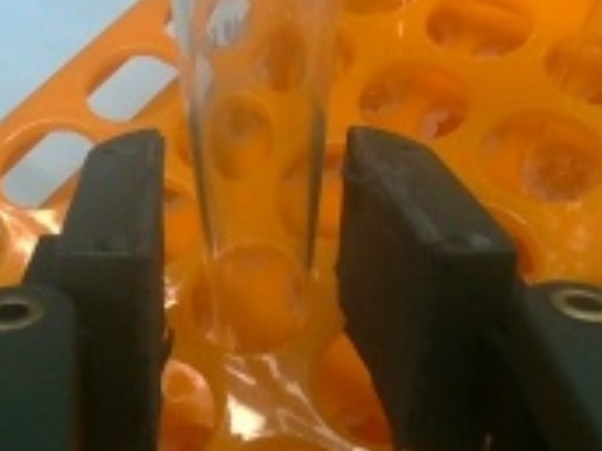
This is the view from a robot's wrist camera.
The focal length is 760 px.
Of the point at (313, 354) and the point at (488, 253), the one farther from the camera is the point at (313, 354).
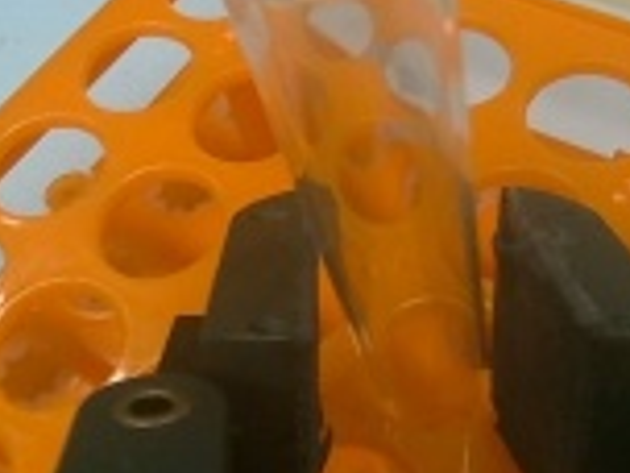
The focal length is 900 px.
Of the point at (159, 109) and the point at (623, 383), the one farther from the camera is the point at (159, 109).
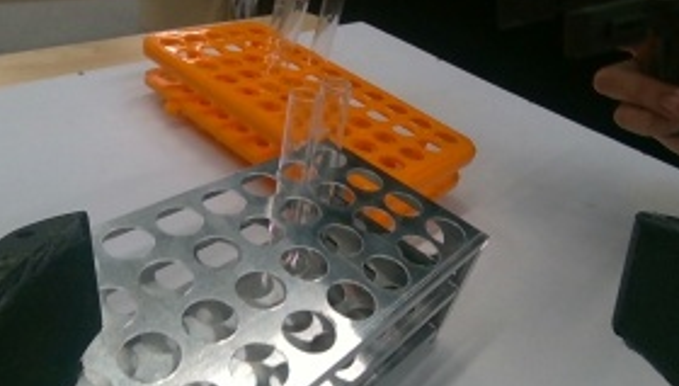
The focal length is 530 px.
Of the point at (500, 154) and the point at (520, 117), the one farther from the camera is the point at (520, 117).
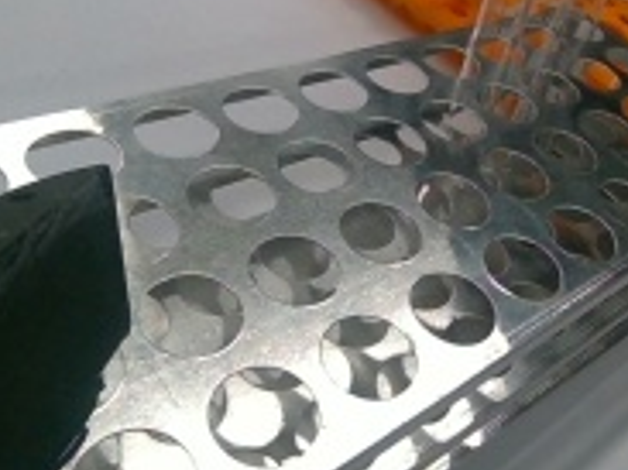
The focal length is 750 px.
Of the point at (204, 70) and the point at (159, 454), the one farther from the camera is the point at (204, 70).
